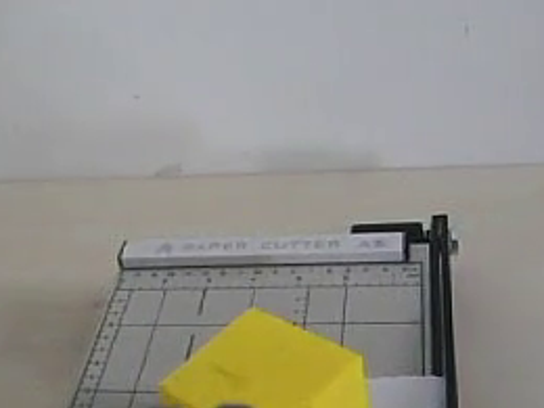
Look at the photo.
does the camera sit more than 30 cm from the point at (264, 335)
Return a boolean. True
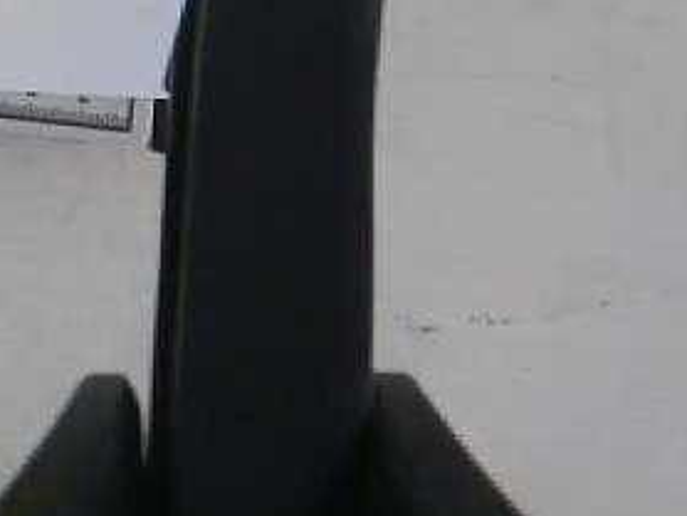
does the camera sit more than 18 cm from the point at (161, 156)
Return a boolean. True
